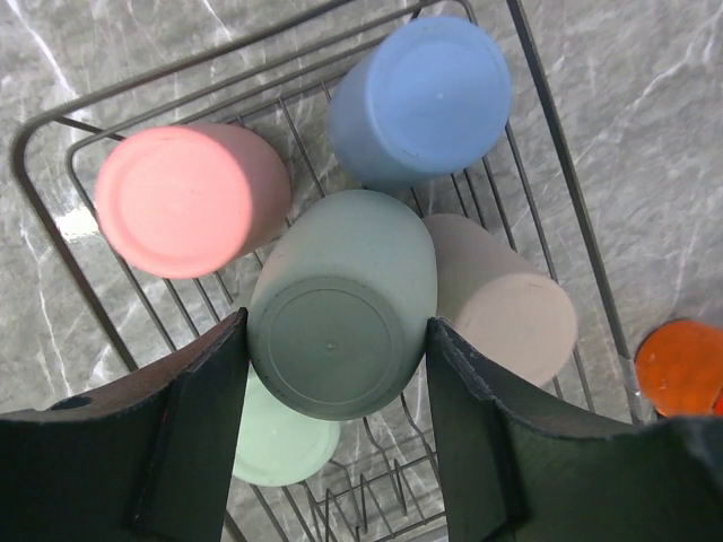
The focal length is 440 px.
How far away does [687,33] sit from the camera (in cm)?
33.4

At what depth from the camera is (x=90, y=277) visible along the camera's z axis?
0.33m

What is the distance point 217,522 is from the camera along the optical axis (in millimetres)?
105

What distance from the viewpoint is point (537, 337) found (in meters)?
0.20

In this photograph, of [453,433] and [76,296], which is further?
[76,296]

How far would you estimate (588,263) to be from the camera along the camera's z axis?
369mm

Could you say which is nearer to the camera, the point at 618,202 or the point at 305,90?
the point at 305,90

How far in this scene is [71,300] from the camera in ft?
1.08

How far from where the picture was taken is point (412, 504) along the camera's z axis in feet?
1.33

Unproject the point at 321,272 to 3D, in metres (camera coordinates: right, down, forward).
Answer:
(-0.011, 0.000, 0.126)

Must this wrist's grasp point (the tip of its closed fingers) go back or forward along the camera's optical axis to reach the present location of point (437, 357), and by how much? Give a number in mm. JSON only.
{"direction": "back", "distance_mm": 32}

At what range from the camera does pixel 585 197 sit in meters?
0.35

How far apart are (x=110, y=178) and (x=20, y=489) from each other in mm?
145

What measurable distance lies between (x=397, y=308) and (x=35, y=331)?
0.33 metres

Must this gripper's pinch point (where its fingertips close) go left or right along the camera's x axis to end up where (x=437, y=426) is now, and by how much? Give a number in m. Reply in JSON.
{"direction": "right", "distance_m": 0.027}

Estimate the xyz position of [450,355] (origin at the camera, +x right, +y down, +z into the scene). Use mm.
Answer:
(22, 20, 108)

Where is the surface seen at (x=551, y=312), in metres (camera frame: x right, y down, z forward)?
(0.087, 0.017, 0.201)

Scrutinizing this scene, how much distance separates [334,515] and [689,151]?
434 millimetres

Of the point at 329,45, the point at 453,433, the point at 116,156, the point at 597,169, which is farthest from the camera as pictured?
the point at 597,169

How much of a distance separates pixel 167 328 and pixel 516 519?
12.87 inches

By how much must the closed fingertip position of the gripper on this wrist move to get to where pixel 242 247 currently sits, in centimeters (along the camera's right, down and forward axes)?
(-4.4, -2.9, 3.8)

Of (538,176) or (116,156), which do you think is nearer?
(116,156)

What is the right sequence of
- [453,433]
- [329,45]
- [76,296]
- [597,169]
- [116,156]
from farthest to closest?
[597,169], [76,296], [329,45], [116,156], [453,433]

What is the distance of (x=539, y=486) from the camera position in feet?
0.18

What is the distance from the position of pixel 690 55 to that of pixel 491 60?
276 millimetres

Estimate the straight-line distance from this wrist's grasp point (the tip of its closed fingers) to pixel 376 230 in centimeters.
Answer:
3.5

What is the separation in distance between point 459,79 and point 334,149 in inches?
5.31
